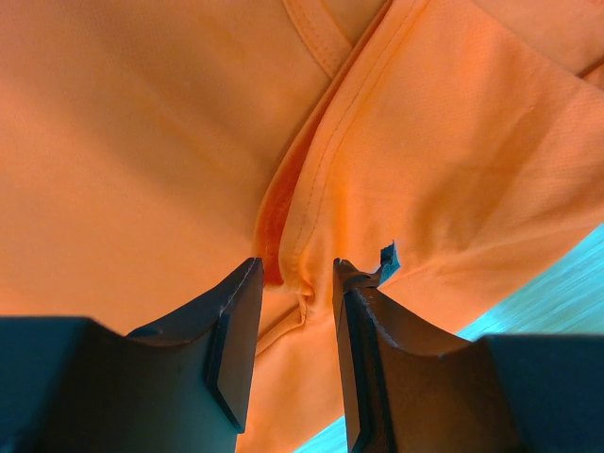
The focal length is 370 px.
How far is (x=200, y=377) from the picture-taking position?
6.5 centimetres

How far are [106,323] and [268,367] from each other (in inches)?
4.15

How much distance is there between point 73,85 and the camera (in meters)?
0.16

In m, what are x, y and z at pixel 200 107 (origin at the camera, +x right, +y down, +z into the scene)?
(-0.045, -0.052, 0.162)

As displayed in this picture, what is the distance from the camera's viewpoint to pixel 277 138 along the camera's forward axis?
17.0cm

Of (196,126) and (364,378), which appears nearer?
(364,378)

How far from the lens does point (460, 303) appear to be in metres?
0.21

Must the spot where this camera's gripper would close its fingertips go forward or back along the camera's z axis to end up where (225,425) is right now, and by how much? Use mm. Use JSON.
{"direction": "back", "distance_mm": 63}

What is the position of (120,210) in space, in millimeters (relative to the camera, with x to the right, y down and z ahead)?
(-93, -8, 186)

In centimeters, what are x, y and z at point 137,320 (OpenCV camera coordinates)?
(-10.1, 5.7, 22.3)

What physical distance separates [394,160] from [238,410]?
0.13 m

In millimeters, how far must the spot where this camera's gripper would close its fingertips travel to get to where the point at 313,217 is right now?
34

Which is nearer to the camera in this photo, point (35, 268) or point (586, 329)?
point (35, 268)

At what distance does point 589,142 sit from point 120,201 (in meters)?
0.22

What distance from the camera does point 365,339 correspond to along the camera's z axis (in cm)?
8.7

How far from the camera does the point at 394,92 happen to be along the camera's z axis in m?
0.16

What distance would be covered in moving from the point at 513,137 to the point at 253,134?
0.12 meters

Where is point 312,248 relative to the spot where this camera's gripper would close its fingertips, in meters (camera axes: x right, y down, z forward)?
(0.007, -0.007, 0.034)

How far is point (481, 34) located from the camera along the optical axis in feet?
0.50

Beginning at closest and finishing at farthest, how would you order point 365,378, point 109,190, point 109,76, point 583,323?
point 365,378 < point 109,76 < point 109,190 < point 583,323

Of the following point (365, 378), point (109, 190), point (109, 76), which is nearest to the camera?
point (365, 378)

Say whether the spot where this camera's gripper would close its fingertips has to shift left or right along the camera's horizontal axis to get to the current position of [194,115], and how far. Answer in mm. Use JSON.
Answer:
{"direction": "left", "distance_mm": 46}

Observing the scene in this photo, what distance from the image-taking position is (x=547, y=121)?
160mm

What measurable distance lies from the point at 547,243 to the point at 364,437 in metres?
0.16

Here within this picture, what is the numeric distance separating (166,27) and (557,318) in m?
0.28

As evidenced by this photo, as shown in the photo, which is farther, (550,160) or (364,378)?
(550,160)

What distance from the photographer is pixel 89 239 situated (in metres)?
0.19
